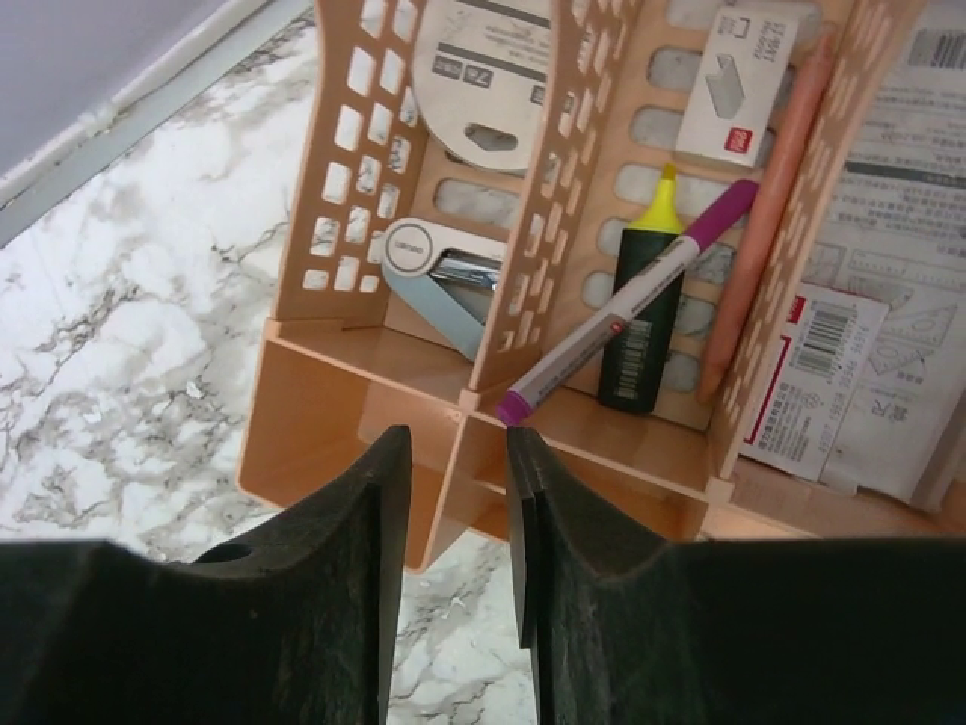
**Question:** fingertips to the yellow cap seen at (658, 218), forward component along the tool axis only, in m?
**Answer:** 0.111

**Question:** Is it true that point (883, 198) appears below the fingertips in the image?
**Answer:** no

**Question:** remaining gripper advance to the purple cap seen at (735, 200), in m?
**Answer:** 0.110

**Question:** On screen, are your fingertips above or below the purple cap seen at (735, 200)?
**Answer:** below

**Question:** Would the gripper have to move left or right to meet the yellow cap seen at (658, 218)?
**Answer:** right

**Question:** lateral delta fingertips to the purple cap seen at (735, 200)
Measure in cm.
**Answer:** right by 10.4

